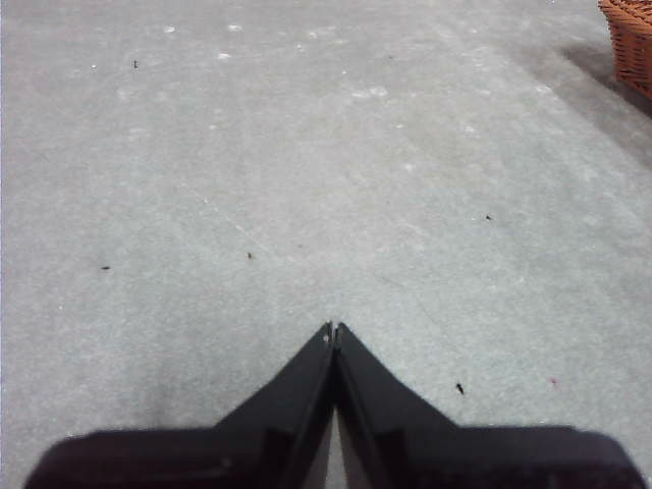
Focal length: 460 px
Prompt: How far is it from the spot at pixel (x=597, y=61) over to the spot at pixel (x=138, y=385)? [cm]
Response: Just about 51.1 centimeters.

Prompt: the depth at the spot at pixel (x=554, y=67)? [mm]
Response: Close to 456 millimeters.

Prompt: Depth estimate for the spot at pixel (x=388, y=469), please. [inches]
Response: Around 2.6 inches.

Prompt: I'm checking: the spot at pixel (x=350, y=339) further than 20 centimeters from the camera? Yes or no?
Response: No

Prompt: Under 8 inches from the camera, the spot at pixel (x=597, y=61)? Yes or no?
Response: No

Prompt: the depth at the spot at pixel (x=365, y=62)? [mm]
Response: That's 437 millimeters.

